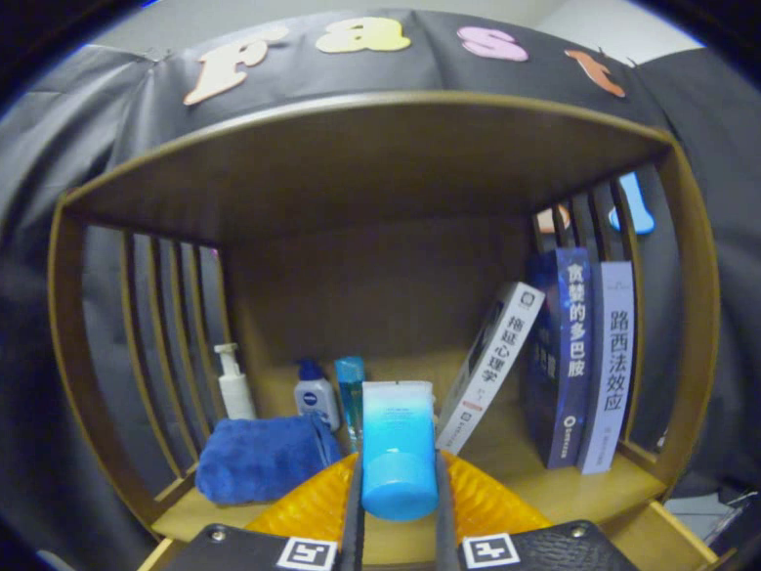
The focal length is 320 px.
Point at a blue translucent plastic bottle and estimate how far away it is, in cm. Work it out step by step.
Position in the image: (399, 448)
Edge pixels: (361, 451), (436, 451)
Span in pixels = 436 - 361 = 75 px
True span ≈ 3.3 cm
Depth = focal length × true span / span in pixels = 320 × 3.3 / 75 = 14.1 cm
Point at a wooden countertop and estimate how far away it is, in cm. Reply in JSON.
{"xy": [551, 492], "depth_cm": 26.0}
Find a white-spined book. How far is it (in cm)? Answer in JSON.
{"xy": [489, 364], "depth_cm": 34.9}
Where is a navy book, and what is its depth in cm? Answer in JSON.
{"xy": [566, 354], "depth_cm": 28.5}
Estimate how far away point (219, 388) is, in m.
0.424
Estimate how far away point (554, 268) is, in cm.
28.9
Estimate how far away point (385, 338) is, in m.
0.518
